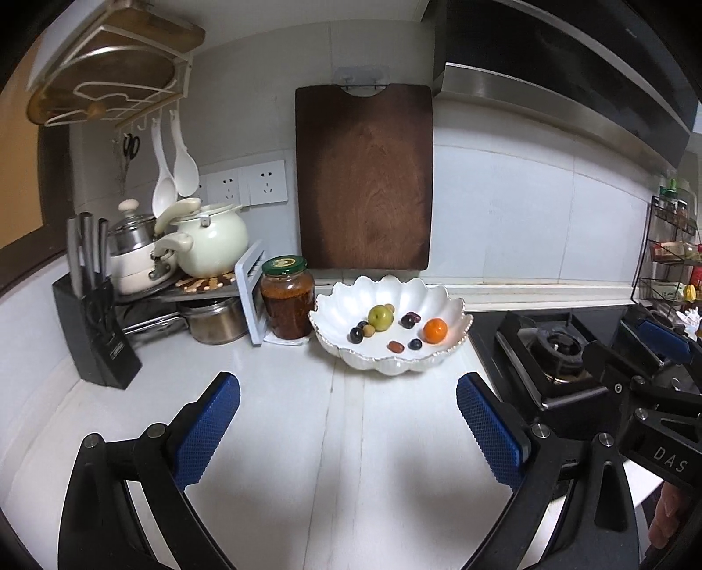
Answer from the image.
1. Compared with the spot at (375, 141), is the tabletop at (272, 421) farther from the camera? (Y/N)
N
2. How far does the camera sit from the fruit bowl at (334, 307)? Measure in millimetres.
about 532 mm
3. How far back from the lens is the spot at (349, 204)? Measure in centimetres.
about 51.0 cm
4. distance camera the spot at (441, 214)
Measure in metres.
about 0.533 m
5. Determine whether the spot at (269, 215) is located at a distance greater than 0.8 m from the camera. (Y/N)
N
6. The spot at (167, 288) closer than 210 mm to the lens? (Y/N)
N
